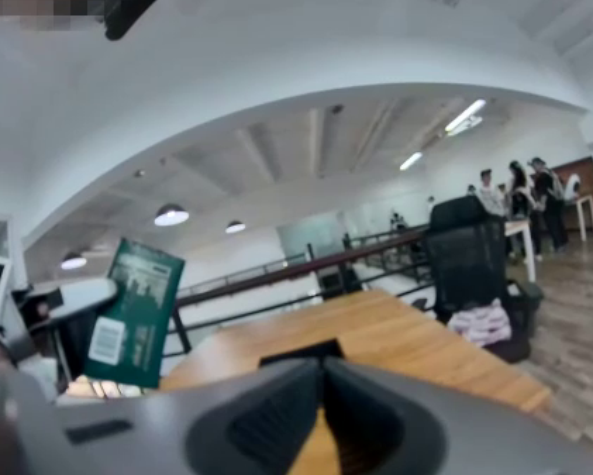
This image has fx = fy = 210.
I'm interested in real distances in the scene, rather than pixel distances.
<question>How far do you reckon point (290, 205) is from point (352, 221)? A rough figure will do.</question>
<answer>Approximately 215 centimetres.</answer>
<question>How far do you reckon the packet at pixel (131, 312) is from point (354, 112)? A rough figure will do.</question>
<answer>Approximately 491 centimetres.</answer>
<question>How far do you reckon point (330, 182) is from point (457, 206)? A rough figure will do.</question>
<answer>Approximately 618 centimetres.</answer>
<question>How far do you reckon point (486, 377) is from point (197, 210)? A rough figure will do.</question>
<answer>Approximately 803 centimetres.</answer>
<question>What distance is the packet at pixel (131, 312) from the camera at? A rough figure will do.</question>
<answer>19 centimetres.</answer>
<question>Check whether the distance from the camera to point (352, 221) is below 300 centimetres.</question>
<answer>no</answer>
